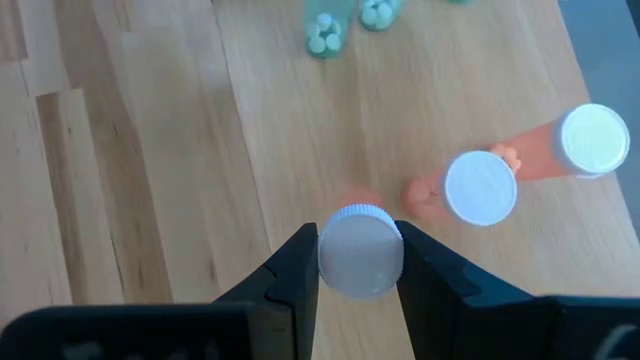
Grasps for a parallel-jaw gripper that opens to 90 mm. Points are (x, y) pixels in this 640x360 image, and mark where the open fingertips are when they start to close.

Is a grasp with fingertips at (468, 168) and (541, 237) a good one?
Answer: No

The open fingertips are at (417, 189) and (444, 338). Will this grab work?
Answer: No

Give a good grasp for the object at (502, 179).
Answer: [[432, 140], [454, 248]]

